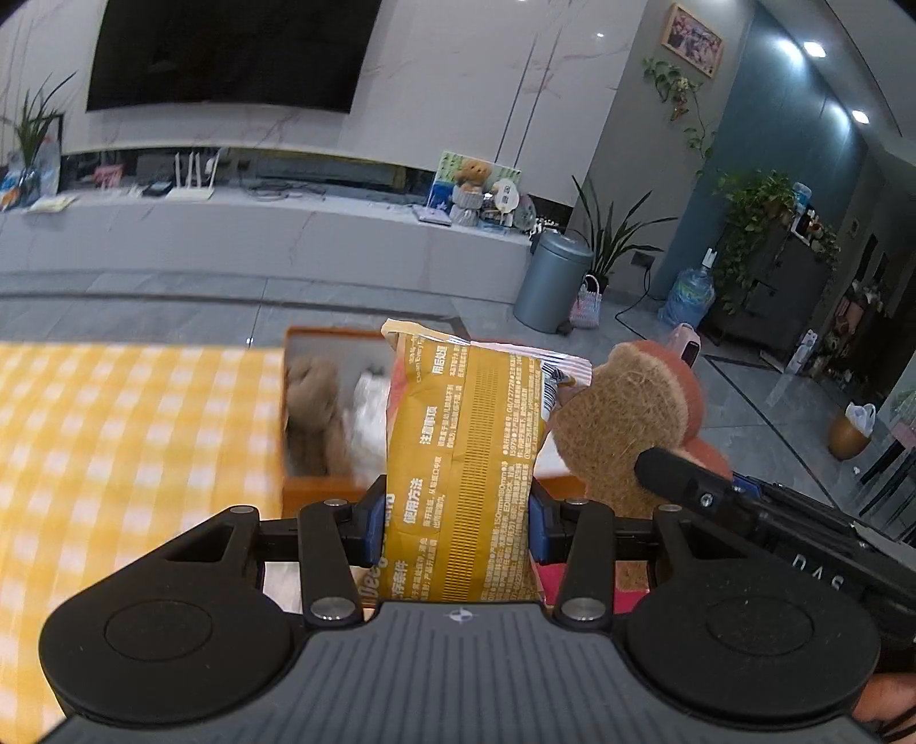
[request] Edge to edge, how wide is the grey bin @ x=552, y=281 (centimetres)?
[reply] 22.9 cm
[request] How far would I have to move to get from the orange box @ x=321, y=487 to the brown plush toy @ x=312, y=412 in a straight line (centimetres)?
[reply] 8.4 cm
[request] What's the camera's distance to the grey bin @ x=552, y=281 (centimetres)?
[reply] 169.9 cm
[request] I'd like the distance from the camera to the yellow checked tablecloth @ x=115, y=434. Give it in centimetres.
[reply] 36.4 cm
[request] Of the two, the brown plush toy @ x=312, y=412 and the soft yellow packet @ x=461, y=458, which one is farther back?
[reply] the brown plush toy
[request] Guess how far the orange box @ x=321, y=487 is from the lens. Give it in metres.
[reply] 0.282 m
